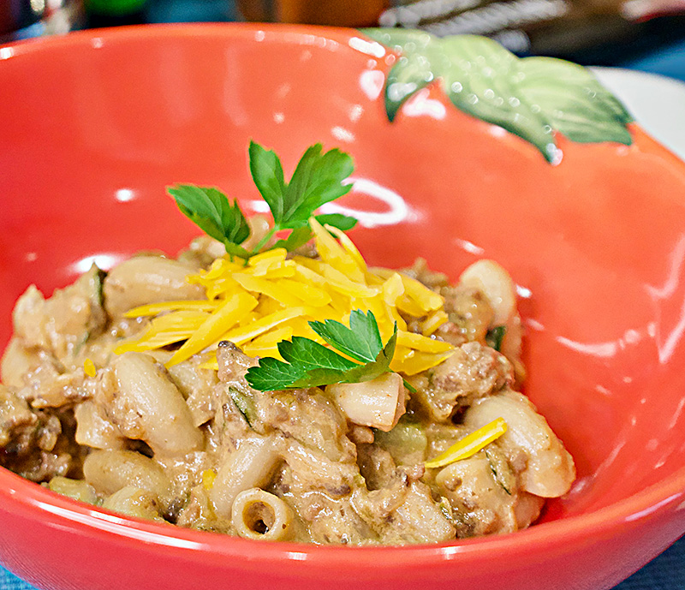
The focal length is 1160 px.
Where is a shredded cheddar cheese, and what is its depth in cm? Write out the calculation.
Location: (294, 303)
Edges: (128, 313), (441, 300)
Size in pixels = sqrt((441 - 128)^2 + (313 - 300)^2) = 313 px
True size: about 6.8 cm
Depth = focal length * true size / size in pixels = 1160 * 6.8 / 313 = 25.2 cm
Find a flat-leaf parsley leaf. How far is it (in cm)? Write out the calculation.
Location: (324, 359)
Edges: (246, 378), (396, 336)
Size in pixels = sqrt((396 - 246)^2 + (378 - 336)^2) = 156 px
True size: about 3.1 cm
Depth = focal length * true size / size in pixels = 1160 * 3.1 / 156 = 23.1 cm
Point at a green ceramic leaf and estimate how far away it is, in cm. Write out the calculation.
Location: (505, 88)
Edges: (364, 32), (626, 124)
Size in pixels = sqrt((626 - 364)^2 + (124 - 32)^2) = 278 px
True size: about 7.7 cm
Depth = focal length * true size / size in pixels = 1160 * 7.7 / 278 = 32.1 cm
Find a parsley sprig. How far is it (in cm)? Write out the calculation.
Location: (278, 198)
Edges: (189, 218), (350, 184)
Size in pixels = sqrt((350 - 189)^2 + (218 - 184)^2) = 165 px
True size: about 3.8 cm
Depth = focal length * true size / size in pixels = 1160 * 3.8 / 165 = 26.7 cm
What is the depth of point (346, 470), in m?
0.23
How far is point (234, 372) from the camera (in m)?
0.24
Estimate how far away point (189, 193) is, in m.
0.26
